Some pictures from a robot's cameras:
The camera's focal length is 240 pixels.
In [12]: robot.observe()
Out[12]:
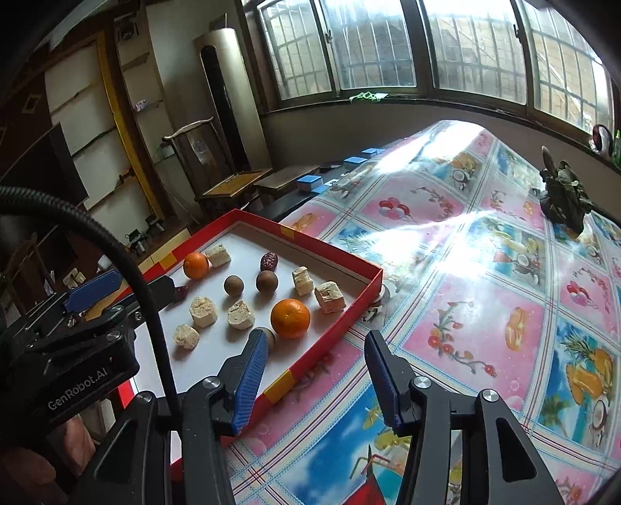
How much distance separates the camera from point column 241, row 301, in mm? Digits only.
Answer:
223
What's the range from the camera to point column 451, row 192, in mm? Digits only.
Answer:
323
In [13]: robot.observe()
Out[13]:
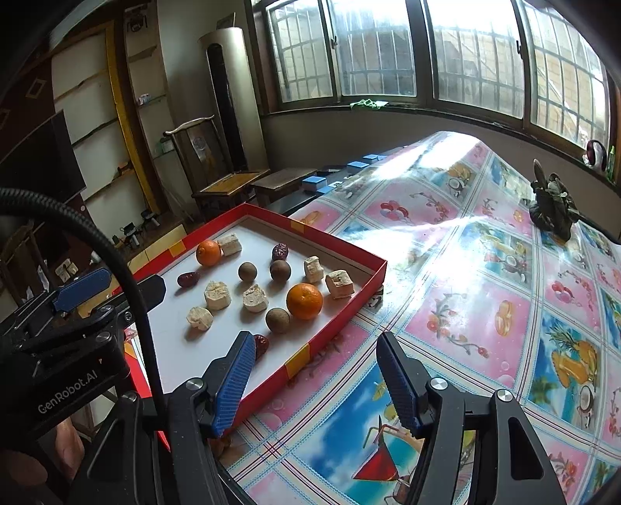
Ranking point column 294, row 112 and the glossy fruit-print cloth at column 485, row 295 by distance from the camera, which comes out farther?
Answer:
point column 294, row 112
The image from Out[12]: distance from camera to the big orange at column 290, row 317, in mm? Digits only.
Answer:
190
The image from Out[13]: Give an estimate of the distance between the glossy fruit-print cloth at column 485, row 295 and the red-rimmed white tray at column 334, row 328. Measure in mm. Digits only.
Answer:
181
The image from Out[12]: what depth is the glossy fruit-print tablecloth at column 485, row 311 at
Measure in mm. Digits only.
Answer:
188
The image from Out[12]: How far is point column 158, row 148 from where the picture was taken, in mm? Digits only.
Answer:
1358
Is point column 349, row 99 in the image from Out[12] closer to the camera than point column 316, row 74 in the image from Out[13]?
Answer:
yes
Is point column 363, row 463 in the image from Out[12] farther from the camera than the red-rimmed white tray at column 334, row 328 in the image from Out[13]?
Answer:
no
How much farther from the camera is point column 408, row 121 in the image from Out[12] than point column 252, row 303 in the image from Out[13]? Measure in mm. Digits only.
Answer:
823
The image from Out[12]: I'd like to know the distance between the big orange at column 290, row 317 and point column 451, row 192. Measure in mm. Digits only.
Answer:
324
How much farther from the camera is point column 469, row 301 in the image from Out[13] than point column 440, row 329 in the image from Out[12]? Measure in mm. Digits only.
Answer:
32
